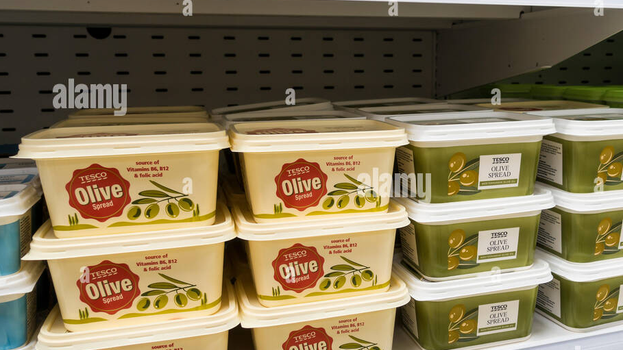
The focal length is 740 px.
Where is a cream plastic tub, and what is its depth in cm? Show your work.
Location: (127, 176)
Edges: (42, 180), (216, 172)
Span in the image = sqrt((216 - 42)^2 + (180 - 172)^2) = 174 px
Actual span: about 15.6 cm
Depth = focal length * actual span / span in the image = 740 * 15.6 / 174 = 66.3 cm
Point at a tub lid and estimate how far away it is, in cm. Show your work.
Location: (123, 140)
Edges: (20, 146), (225, 135)
Span in the image = sqrt((225 - 20)^2 + (146 - 135)^2) = 205 px
Actual span: about 18.2 cm
Depth = focal length * actual span / span in the image = 740 * 18.2 / 205 = 65.7 cm
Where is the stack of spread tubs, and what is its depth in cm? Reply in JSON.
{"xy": [134, 263], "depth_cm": 67.0}
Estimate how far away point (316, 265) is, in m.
0.722
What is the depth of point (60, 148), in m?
0.634
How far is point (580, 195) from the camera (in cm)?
81.5
